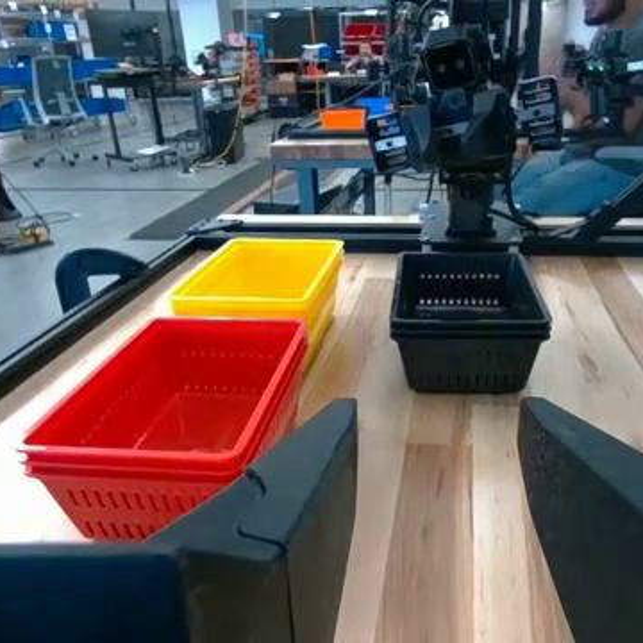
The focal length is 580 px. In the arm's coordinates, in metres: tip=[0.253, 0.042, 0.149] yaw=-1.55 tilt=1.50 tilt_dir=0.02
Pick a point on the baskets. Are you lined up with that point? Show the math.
Baskets: pixel (177, 402)
Spot straight below the gripper: below the image
Error right in the image ≈ -0.168 m
Error up in the image ≈ 0.259 m
Image right, in the arm's axes = (cos(yaw), sin(yaw)) = (cos(-1.55), sin(-1.55)) = (0.021, -1.000)
Image up, in the arm's axes = (-sin(yaw), cos(yaw)) = (1.000, 0.021)
Move = error right × image right + error up × image up = -0.168 × (0.021, -1.000) + 0.259 × (1.000, 0.021) = (0.255, 0.173) m
Target = tip + move = (0.253, 0.042) + (0.255, 0.173) = (0.508, 0.215) m
Length of the move = √(0.255² + 0.173²) = 0.308 m
Lined up (within 0.02 m)? 0.308 ≥ 0.02, so no
